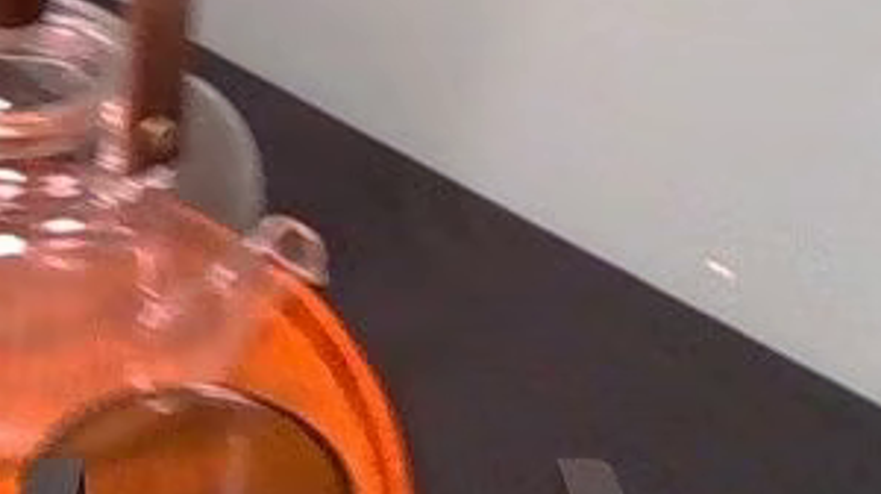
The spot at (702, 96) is 7.2 cm above the work surface.
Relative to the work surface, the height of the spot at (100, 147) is 9.1 cm.
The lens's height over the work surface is 22.9 cm.
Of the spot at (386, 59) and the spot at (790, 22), the spot at (386, 59) is lower.
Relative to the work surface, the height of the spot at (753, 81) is 8.3 cm.
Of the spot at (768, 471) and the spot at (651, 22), the spot at (651, 22) is higher.
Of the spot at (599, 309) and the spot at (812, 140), the spot at (599, 309) is lower.
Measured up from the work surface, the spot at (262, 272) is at 7.9 cm.
